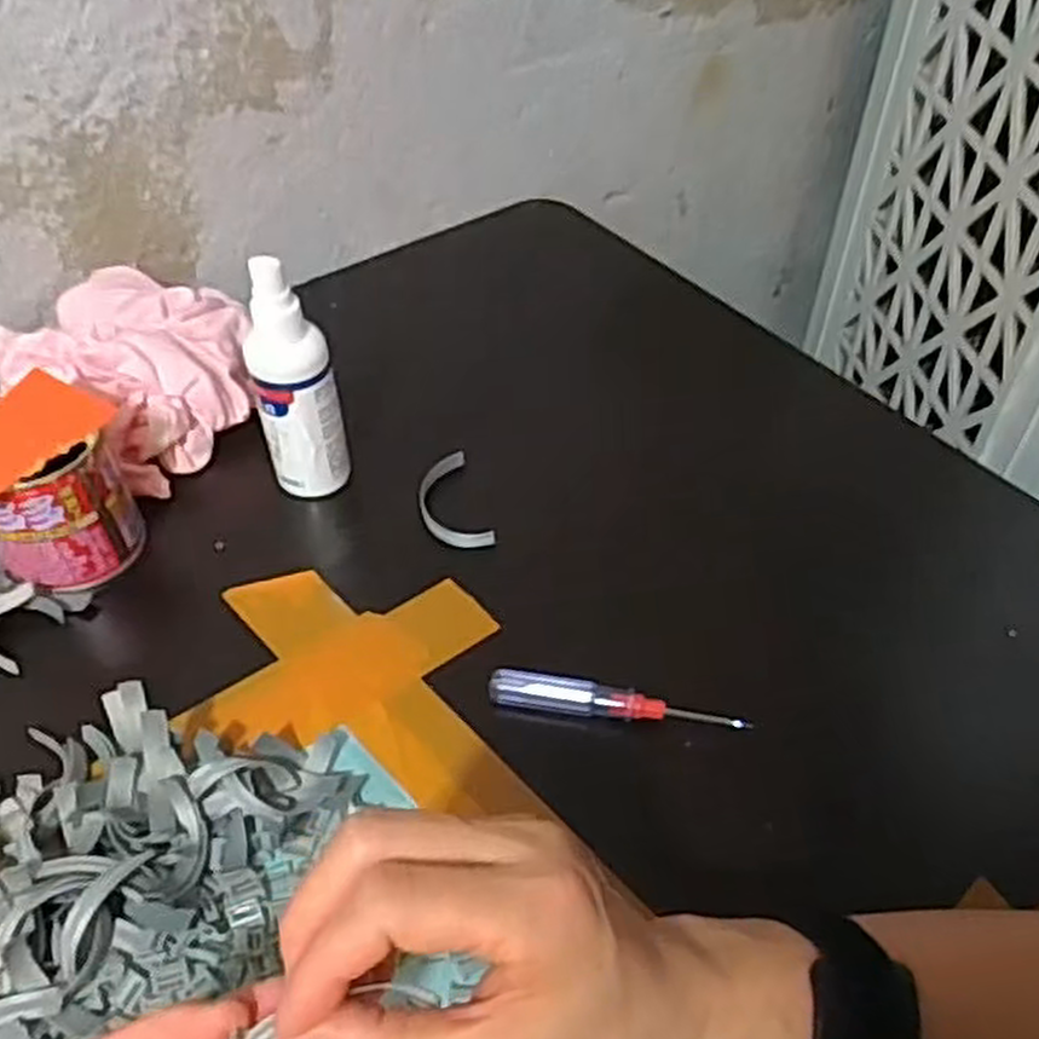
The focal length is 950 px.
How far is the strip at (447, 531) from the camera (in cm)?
52.5
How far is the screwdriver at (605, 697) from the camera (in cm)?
44.3
